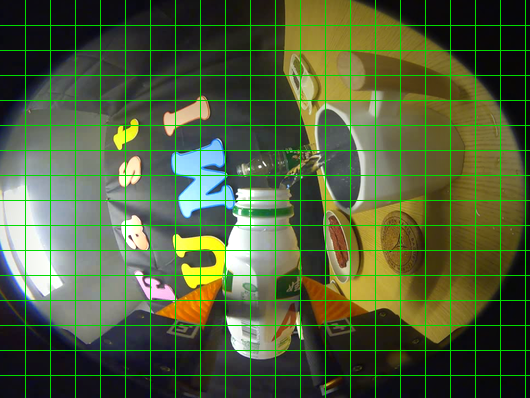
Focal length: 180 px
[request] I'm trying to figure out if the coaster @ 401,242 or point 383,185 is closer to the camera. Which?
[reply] point 383,185
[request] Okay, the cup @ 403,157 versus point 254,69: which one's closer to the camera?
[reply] the cup @ 403,157
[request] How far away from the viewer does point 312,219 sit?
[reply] 71.9 cm
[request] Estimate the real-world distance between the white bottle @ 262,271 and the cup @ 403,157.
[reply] 10.5 cm
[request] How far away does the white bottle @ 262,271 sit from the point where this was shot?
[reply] 9.2 cm
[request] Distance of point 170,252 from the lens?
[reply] 79.5 cm
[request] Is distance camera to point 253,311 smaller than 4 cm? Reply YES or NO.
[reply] NO
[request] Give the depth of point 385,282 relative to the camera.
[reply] 20.7 cm
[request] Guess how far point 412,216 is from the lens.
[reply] 14.6 cm
